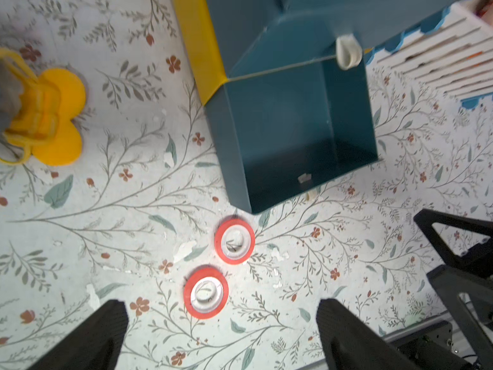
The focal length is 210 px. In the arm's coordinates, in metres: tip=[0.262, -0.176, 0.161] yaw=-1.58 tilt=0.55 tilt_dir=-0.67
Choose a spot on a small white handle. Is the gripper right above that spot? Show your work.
Small white handle: pixel (349, 52)
Going straight down, the gripper lands at: (179, 231)
Error right in the image ≈ 0.115 m
Error up in the image ≈ 0.145 m
Image right, in the arm's axes = (cos(yaw), sin(yaw)) = (cos(-1.58), sin(-1.58)) = (-0.009, -1.000)
Image up, in the arm's axes = (-sin(yaw), cos(yaw)) = (1.000, -0.009)
Move = error right × image right + error up × image up = 0.115 × (-0.009, -1.000) + 0.145 × (1.000, -0.009) = (0.144, -0.116) m
Target = tip + move = (0.262, -0.176) + (0.144, -0.116) = (0.406, -0.292) m
Distance to move = √(0.144² + (-0.116)²) = 0.185 m
Lined up (within 0.02 m)? 0.185 ≥ 0.02, so no
